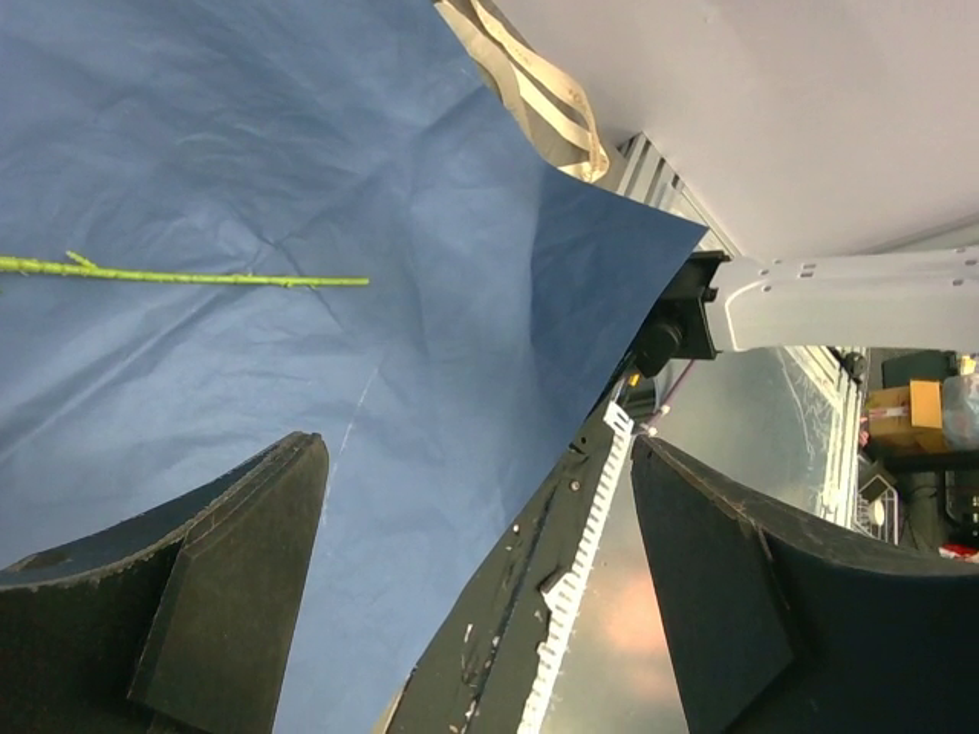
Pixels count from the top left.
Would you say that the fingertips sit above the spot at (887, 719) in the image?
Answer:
Yes.
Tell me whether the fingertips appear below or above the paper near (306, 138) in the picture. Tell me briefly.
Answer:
In the picture, the fingertips are below the paper near (306, 138).
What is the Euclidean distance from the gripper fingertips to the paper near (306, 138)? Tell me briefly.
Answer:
It's 14.6 inches.
